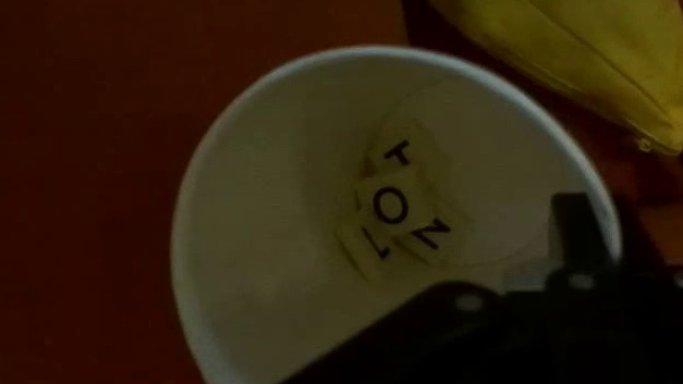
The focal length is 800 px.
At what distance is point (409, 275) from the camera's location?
8.29 inches

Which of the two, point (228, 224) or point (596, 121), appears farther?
point (596, 121)

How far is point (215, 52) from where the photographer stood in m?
0.231

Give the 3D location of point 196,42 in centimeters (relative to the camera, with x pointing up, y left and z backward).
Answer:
(4.1, 3.9, -22.5)

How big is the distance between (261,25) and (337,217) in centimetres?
7.9

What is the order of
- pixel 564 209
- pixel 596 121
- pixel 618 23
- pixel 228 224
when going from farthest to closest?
1. pixel 596 121
2. pixel 618 23
3. pixel 228 224
4. pixel 564 209

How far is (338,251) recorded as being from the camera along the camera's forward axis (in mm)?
207

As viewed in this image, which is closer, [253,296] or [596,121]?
[253,296]

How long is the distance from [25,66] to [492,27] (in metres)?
0.264

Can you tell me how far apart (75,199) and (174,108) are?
1.57 inches

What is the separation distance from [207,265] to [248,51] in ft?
0.292

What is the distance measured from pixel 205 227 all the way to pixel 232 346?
0.026 metres

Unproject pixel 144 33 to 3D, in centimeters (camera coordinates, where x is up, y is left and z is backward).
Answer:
(4.0, 4.9, -20.9)

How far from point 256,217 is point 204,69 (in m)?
0.060

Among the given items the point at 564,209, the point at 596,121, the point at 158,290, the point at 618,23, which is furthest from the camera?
the point at 596,121

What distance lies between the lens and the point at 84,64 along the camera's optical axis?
0.192 metres

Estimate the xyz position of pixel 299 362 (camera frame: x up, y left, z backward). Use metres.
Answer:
(-0.039, 0.009, -0.187)

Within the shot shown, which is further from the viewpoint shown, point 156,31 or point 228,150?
point 156,31

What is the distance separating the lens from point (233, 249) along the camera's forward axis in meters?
0.183

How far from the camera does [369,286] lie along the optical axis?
8.22 inches

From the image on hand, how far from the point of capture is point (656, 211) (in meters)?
0.408

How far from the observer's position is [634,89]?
0.381 m

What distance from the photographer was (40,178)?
0.178m
